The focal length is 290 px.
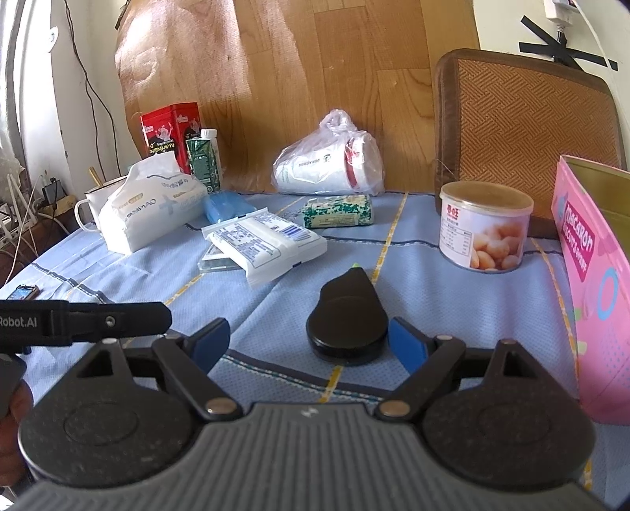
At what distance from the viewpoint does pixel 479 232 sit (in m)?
0.202

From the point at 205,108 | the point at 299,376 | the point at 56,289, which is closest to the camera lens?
the point at 299,376

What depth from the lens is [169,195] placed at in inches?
14.96

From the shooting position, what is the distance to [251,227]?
287mm

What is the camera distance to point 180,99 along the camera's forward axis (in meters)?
0.541

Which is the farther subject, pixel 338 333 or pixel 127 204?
pixel 127 204

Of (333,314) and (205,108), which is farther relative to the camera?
(205,108)

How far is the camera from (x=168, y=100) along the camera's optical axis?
547 millimetres

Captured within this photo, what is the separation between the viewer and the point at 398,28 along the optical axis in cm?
35.6

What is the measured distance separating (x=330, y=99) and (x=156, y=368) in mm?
501

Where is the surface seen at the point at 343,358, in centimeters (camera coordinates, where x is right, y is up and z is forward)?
(2.0, -5.7, 15.6)

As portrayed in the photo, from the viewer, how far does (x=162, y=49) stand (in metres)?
0.485

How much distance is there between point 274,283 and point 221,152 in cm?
44.5

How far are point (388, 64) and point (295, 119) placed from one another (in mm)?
196

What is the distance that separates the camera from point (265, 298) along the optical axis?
0.227 meters

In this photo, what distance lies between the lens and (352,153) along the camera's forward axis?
0.381 metres

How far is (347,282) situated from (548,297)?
0.525 ft

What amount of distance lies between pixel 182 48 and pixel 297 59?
274 mm

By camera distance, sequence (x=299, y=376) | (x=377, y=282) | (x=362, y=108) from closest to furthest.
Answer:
(x=299, y=376) < (x=377, y=282) < (x=362, y=108)

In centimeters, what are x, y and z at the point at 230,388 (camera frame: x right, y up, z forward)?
(-4.5, -7.7, 15.5)

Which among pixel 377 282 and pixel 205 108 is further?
pixel 205 108

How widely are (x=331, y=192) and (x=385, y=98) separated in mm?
196

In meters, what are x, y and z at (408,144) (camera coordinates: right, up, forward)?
(0.170, 0.188, 0.453)
